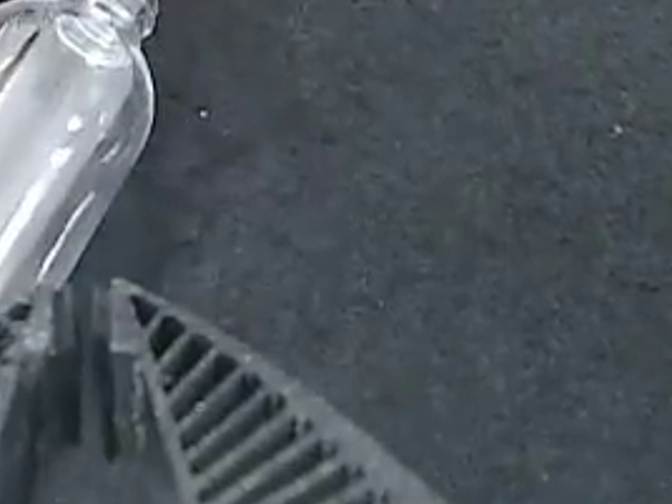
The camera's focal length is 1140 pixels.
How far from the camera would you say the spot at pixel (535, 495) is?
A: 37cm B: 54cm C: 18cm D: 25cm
D
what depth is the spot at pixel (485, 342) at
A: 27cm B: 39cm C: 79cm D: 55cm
A
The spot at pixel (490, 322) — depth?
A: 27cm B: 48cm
A
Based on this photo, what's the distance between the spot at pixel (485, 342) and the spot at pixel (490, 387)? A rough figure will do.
1cm
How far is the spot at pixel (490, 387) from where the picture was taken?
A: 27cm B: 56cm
A
